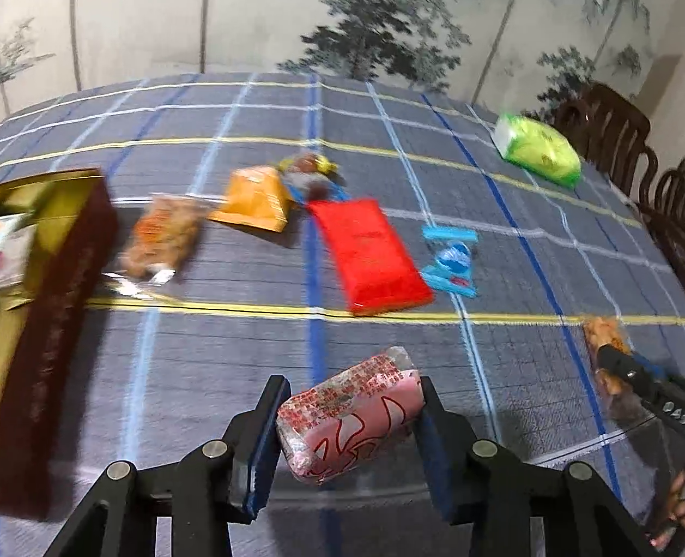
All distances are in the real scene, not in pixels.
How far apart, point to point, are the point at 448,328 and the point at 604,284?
About 23.5 cm
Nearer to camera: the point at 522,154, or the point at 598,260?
The point at 598,260
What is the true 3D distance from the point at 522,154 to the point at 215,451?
About 49.8 cm
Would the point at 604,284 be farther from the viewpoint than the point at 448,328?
Yes
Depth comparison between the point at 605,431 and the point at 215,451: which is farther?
The point at 605,431
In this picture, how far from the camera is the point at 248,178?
About 23.0 cm
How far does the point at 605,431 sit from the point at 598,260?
About 22.7 cm
